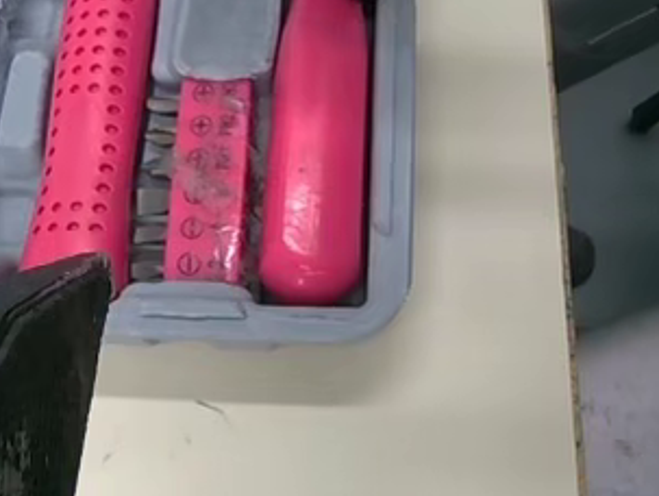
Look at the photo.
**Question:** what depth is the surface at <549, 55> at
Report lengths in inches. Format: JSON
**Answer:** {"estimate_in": 8.2}

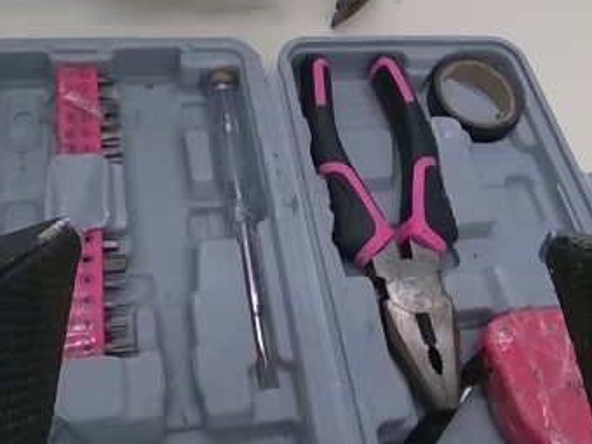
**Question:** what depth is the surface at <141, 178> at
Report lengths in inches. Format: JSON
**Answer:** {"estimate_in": 10.4}

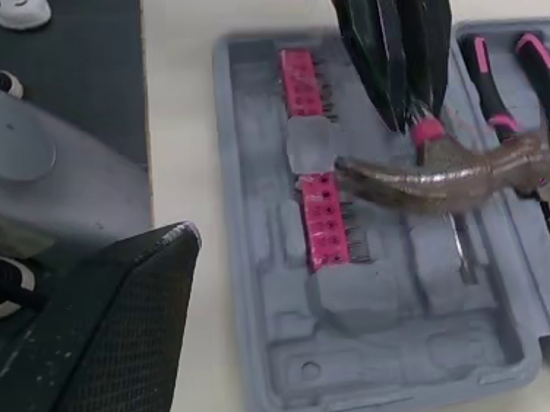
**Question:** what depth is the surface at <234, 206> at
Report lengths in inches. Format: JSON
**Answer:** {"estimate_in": 9.7}

